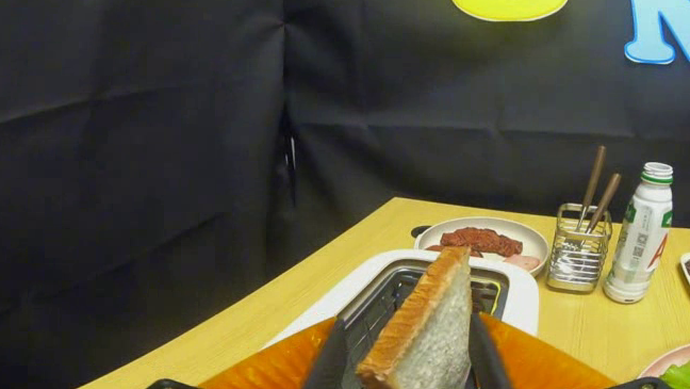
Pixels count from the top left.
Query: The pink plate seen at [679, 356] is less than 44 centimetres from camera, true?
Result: yes
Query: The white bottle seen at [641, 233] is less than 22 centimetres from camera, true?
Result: no
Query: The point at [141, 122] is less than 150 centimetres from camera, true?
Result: yes
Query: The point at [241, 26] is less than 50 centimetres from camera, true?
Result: no
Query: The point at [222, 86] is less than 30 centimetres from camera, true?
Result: no
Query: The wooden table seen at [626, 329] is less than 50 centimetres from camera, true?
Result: yes
